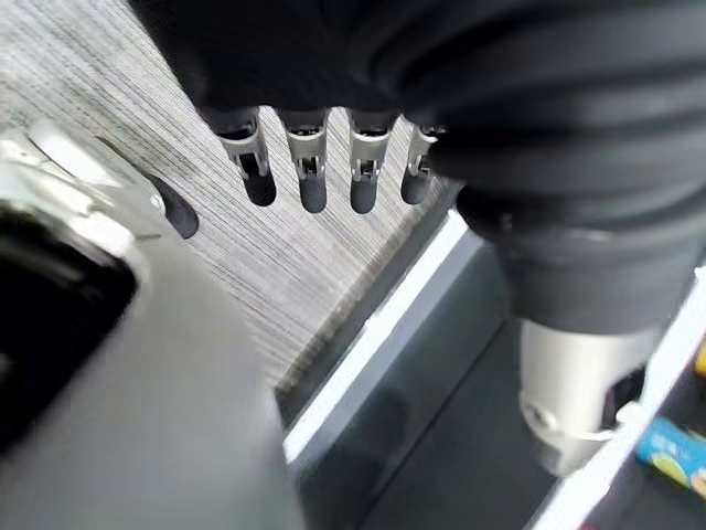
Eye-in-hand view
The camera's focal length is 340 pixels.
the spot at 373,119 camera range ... 0.128 m
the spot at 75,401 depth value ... 0.065 m
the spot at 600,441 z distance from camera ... 0.066 m
